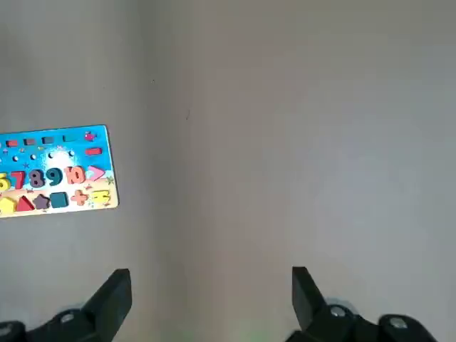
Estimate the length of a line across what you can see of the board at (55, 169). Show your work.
Real span ~ 17.9 cm
Edge pixels: (52, 130), (59, 212)
Span in pixels = sqrt((59 - 52)**2 + (212 - 130)**2) = 82 px
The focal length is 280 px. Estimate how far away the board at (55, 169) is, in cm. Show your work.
Distance = focal length * real span / span in pixels = 280 * 17.9 / 82 = 61.1 cm
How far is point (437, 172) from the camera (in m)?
0.584
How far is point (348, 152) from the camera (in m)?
0.580
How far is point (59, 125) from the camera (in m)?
0.578
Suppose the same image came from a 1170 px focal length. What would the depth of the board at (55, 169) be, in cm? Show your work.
Distance = focal length * real span / span in pixels = 1170 * 17.9 / 82 = 255.4 cm
